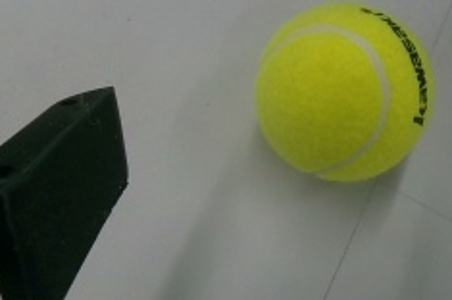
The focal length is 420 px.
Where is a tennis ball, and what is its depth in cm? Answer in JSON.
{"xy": [345, 83], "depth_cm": 13.0}
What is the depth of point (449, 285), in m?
0.173
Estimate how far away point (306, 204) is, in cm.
17.8
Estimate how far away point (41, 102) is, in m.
0.177
